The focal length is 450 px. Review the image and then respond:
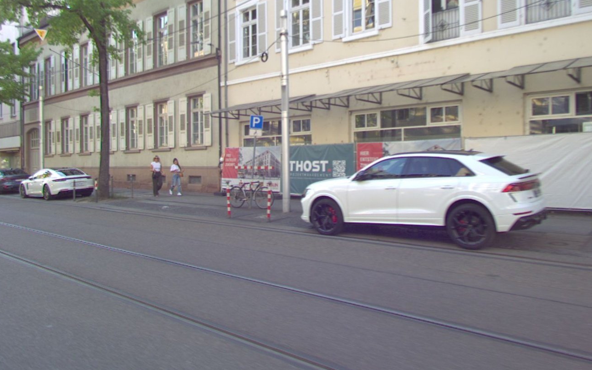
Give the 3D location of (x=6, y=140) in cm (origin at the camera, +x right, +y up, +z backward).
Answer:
(-2477, 366, -3787)

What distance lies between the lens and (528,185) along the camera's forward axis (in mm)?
7866

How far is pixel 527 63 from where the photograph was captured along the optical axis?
12.2m

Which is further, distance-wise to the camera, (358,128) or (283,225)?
(358,128)

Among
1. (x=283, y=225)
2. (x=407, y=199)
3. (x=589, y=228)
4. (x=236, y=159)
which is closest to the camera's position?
(x=407, y=199)

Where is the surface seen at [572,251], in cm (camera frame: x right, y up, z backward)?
(453, -105, -767)

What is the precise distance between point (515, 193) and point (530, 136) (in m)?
4.64

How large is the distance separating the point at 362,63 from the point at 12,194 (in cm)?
2278

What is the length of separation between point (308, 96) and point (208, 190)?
6.88 meters

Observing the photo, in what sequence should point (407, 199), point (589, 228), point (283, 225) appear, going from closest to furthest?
1. point (407, 199)
2. point (589, 228)
3. point (283, 225)

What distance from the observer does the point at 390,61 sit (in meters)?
14.8

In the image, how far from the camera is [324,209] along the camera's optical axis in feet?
32.6

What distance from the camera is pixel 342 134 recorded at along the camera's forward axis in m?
16.0

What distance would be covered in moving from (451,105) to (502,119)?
1.55 meters

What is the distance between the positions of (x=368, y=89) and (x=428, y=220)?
7.61 m

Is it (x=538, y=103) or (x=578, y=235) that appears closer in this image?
(x=578, y=235)

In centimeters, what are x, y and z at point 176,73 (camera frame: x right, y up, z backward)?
(-594, 537, -2217)

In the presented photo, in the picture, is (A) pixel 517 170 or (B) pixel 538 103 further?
(B) pixel 538 103

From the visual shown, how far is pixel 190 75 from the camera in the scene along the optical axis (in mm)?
21477

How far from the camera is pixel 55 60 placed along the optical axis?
31.3m

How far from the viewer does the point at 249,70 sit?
18905 millimetres

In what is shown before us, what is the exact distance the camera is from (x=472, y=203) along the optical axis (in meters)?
8.16

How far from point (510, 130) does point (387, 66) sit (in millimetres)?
4314
